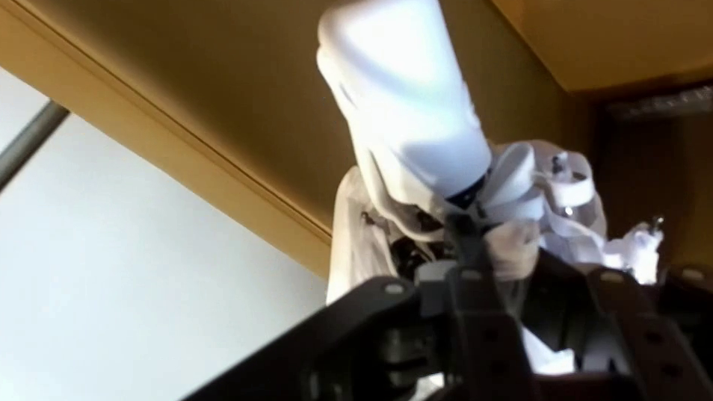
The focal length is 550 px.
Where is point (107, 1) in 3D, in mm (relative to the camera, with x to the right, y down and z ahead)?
(-133, -107, 302)

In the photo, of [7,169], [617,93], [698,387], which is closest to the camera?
[698,387]

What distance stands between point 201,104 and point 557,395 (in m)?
0.28

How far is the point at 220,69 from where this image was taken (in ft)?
1.10

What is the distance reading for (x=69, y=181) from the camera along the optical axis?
1353 millimetres

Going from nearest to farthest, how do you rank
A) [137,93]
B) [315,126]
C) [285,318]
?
[137,93] < [315,126] < [285,318]

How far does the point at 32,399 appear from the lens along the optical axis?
1291mm

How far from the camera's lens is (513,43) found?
47.8cm

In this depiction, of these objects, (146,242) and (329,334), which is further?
(146,242)

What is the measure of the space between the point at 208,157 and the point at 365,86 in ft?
0.68

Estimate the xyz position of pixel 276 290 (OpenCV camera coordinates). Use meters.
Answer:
(-0.246, 0.276, 1.708)

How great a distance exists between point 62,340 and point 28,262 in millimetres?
200

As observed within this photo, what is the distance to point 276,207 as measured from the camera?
36.4cm

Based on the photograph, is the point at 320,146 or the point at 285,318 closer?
the point at 320,146

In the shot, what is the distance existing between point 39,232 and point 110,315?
26.0cm

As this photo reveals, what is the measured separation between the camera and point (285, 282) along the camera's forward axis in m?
1.73

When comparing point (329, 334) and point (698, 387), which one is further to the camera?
point (329, 334)

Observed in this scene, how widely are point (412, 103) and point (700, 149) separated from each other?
1.206 feet

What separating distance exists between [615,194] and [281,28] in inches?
12.51

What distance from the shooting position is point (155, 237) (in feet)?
4.83

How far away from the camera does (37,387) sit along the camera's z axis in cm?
129.7

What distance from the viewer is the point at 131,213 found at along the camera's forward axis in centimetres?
143.7

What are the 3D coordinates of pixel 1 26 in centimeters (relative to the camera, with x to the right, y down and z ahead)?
(-18.9, -9.3, 30.5)
